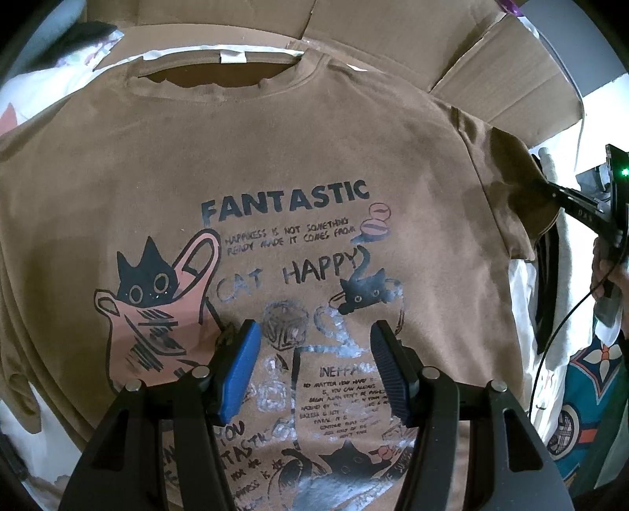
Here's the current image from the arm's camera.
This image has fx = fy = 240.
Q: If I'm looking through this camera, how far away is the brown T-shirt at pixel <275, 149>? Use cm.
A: roughly 15.4 cm
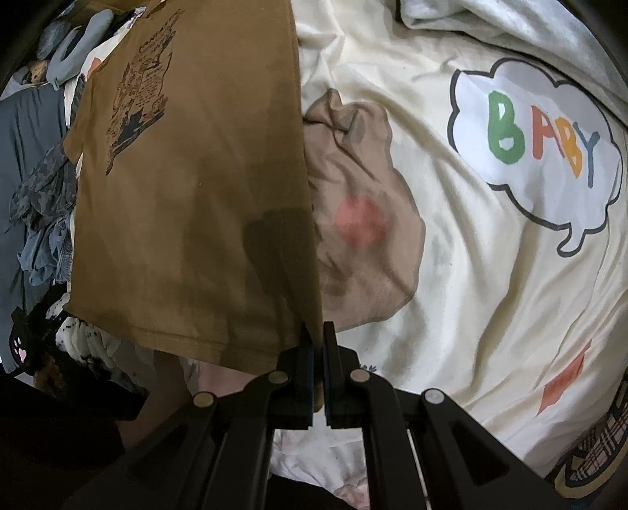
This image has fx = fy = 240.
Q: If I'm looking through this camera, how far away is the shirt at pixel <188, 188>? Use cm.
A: roughly 15.0 cm
